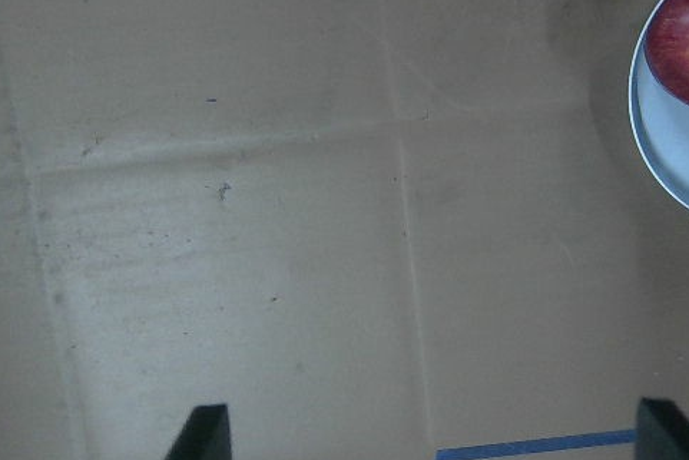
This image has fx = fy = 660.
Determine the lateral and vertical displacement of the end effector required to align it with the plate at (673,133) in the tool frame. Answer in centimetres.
18.1 cm right and 6.1 cm up

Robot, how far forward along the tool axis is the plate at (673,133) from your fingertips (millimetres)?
283 mm

